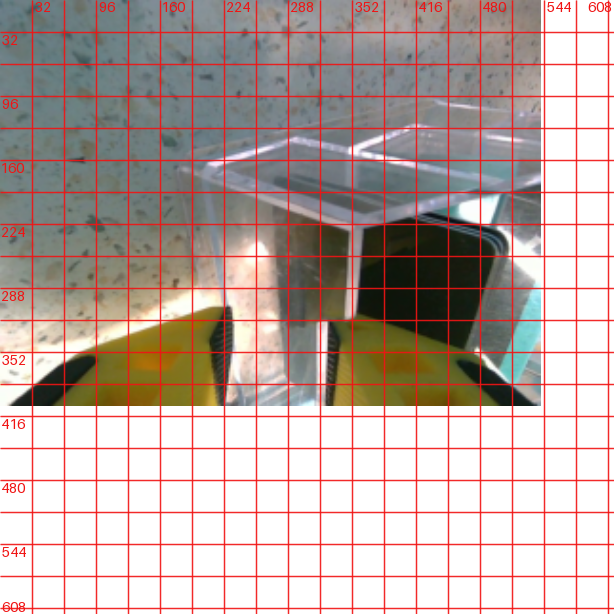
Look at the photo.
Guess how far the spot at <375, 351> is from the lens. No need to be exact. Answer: 7 cm.
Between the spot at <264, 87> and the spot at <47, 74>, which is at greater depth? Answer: The spot at <264, 87>.
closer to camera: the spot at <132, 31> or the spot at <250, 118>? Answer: The spot at <132, 31>.
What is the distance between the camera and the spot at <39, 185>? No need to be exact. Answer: 7 cm.
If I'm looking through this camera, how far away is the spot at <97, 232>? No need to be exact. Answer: 8 cm.
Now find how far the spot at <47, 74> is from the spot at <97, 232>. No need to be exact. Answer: 4 cm.
